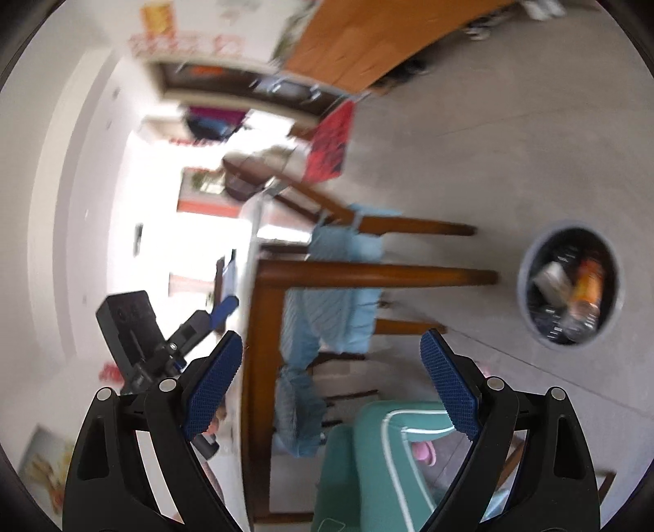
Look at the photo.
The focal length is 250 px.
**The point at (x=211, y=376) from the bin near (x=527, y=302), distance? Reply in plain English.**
That's roughly 21.5 inches.

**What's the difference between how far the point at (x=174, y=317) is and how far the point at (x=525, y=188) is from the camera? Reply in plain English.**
Just about 173.3 inches.

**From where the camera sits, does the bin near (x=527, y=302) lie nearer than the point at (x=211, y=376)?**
No

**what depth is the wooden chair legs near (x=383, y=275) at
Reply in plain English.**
Estimated at 20.2 inches.

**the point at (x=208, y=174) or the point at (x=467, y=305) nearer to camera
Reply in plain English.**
That would be the point at (x=467, y=305).

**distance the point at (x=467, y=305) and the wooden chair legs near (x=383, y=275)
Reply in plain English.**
19.2 inches or so.

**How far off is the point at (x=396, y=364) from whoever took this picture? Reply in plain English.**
It's about 42.8 inches away.

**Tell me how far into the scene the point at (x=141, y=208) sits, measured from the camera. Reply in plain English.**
Its depth is about 138.1 inches.

